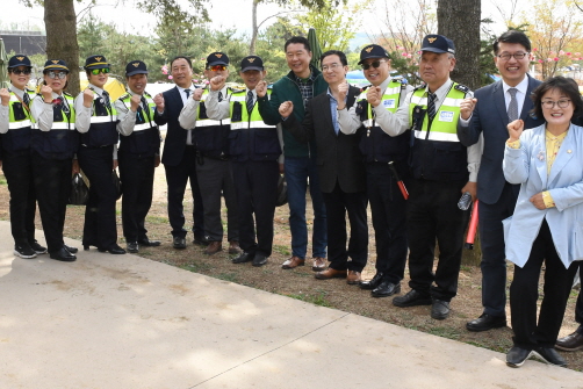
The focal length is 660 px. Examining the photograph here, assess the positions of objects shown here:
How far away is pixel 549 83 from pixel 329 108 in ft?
6.83

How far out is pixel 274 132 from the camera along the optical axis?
6.09 metres

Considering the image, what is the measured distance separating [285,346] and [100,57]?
12.2 ft

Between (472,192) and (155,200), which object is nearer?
(472,192)

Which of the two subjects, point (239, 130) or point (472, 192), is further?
point (239, 130)

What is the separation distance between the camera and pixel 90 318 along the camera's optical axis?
15.4ft

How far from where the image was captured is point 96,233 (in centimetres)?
676

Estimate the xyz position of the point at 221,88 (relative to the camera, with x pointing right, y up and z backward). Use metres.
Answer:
(-0.67, 1.00, -6.18)

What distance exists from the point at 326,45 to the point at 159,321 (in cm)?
2063

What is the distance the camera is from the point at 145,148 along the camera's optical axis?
666 centimetres

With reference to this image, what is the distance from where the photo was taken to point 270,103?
19.2 ft

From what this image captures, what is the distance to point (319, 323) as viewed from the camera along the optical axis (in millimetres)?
4602

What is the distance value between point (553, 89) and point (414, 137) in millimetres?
1230

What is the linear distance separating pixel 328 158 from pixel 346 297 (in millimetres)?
1170

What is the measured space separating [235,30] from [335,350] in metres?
29.5

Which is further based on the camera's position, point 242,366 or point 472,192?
point 472,192

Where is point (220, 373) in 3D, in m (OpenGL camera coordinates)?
(-0.41, -1.02, -3.80)

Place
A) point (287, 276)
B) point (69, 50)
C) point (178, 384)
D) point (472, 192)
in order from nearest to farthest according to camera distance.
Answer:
point (178, 384)
point (472, 192)
point (287, 276)
point (69, 50)

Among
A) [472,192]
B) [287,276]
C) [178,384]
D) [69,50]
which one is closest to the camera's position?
[178,384]

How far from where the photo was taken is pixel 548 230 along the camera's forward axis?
3.89 meters

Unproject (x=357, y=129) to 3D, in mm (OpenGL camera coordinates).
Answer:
(536, 533, -5334)

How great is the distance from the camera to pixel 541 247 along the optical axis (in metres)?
3.95

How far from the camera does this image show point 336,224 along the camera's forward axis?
227 inches
